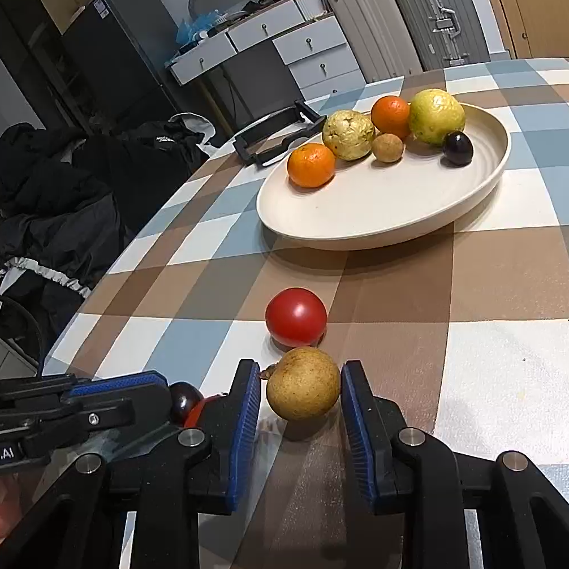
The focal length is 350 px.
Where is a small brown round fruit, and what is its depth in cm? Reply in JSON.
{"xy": [303, 385], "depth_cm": 11.7}
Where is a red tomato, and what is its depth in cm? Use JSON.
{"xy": [297, 314], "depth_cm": 16.7}
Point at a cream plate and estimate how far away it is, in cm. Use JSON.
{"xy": [375, 203], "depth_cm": 24.0}
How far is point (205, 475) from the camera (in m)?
0.068
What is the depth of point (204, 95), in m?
1.990
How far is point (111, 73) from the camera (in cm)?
169.8
